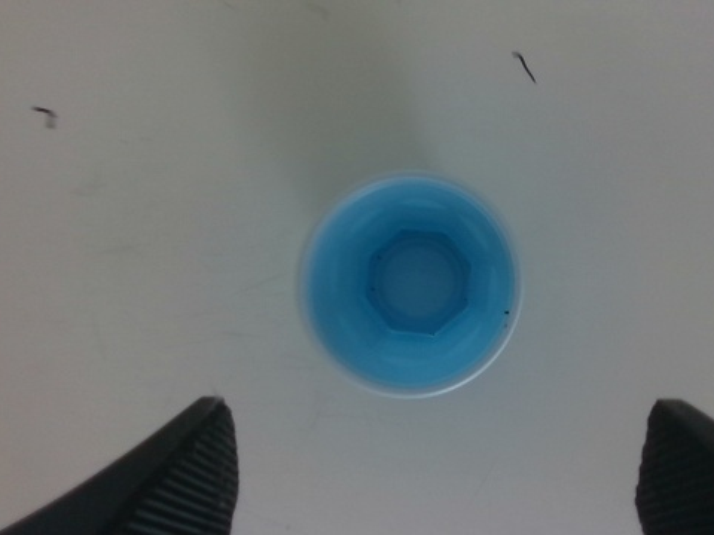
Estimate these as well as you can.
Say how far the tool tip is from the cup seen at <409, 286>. The cup seen at <409, 286> sits 183 mm from the gripper's fingertips.
